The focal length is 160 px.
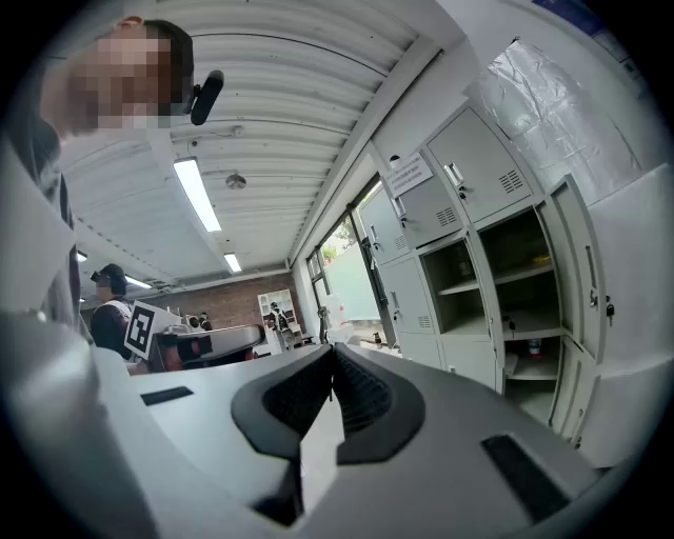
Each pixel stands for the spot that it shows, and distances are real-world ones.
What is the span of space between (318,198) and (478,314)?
2.47 meters

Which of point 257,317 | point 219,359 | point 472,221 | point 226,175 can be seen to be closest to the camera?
point 219,359

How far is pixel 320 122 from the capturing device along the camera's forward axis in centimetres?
129.2

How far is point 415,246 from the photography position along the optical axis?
69.2cm

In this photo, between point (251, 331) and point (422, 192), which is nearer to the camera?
point (251, 331)

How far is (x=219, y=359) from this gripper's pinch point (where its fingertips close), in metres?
0.15

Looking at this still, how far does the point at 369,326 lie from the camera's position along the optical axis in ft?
8.31

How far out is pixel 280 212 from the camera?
2.64 meters

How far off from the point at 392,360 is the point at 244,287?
5.24m

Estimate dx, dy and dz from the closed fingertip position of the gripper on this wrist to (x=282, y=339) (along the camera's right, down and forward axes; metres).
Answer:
(-1.471, 2.004, 3.860)

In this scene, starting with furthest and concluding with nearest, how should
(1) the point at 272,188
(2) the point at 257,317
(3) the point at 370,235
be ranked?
1. (2) the point at 257,317
2. (1) the point at 272,188
3. (3) the point at 370,235

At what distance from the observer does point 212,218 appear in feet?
5.24

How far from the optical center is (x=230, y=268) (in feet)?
11.97

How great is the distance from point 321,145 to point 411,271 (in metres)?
1.71

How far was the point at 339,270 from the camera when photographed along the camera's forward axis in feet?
10.32

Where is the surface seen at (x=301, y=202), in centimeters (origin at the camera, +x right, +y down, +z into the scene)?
(-60.3, -105.1, 257.9)

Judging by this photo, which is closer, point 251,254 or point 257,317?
point 251,254

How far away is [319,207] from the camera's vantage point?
2507mm

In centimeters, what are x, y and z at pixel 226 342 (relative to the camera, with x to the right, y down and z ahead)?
(-12.4, 8.9, 14.7)

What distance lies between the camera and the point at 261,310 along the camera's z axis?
439.9 centimetres

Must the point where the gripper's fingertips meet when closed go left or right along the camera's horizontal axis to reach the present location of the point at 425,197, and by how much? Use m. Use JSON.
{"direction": "right", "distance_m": 0.413}

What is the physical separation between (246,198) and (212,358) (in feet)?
8.06

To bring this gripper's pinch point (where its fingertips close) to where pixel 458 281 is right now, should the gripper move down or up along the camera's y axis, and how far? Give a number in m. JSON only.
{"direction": "down", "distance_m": 0.054}

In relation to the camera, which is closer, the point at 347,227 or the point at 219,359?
the point at 219,359

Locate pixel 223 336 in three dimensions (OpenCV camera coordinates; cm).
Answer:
(-12.7, 8.1, 14.8)

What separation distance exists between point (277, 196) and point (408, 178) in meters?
2.08

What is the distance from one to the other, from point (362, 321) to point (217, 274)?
425.1 cm
